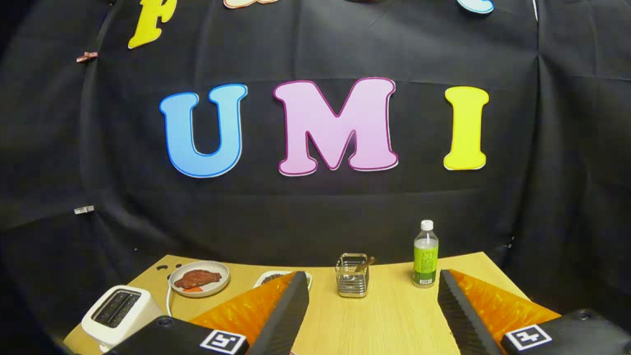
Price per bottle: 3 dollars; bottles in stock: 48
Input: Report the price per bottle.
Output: The price per bottle is 3 dollars.
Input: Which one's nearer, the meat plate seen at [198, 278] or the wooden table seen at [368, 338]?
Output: wooden table
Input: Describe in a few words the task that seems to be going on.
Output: Handling tabletop items with a gripper
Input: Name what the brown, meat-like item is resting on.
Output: The brown, meat-like item is resting on a round, whitish plate.
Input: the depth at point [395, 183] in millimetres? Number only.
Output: 805
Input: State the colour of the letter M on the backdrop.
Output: The letter M is light purple with a darker edge.
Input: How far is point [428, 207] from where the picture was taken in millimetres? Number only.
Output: 810
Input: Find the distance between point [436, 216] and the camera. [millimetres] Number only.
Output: 813
